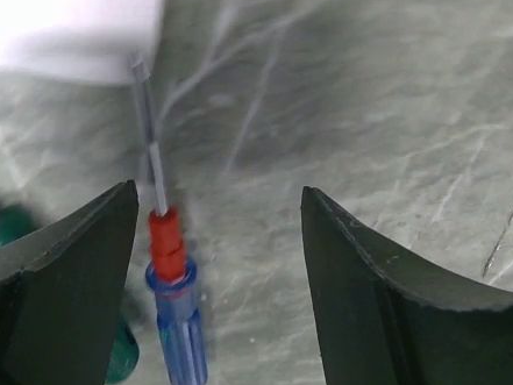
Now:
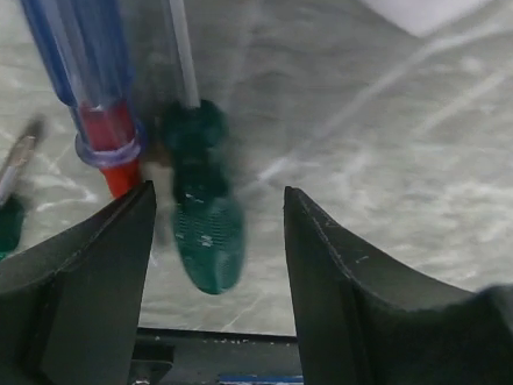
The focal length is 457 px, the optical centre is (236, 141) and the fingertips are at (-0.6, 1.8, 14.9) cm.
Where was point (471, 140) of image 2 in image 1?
[287, 162]
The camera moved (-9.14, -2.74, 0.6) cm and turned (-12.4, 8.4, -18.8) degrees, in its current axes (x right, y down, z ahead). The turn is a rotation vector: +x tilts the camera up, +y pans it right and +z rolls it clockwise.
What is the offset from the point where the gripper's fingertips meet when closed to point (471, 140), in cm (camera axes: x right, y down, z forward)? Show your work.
In image 1: (287, 162)
Lens distortion: small
Corrected for the turn = (287, 162) rotated by (12.4, -8.4, 18.8) degrees = (228, 69)
Shift in x = 228 − 471 = -243 px
Pixels from centre = 228 − 236 = -8 px
Depth = (focal length × move right − pixels from centre × move ahead) / shift = (457 × (-9.14) − (-8) × 0.6) / (-243) = (-4176.98 − (-4.8)) / (-243) = -4172.18 / (-243) = 17.2 cm
Right of the camera = (x − centre x) × depth / focal length = (471 − 236) × 17.2 / 457 = 8.8 cm
Down from the camera = (y − centre y) × depth / focal length = (140 − 141) × 17.2 / 457 = 0.0 cm
From the fingertips = (right, down, depth) − fingertips = (8.8, 0.0, 17.2) − (-0.6, 1.8, 14.9) = (9.4, -1.8, 2.3) cm
Between the fingers? no
